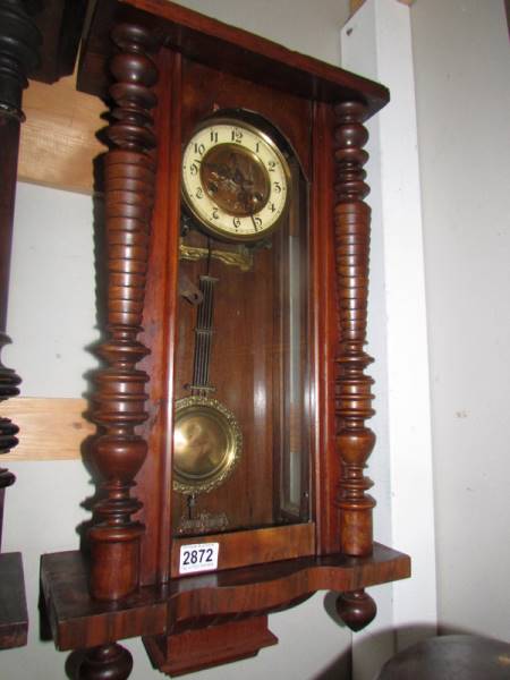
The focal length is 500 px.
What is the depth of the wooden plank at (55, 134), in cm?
81.2
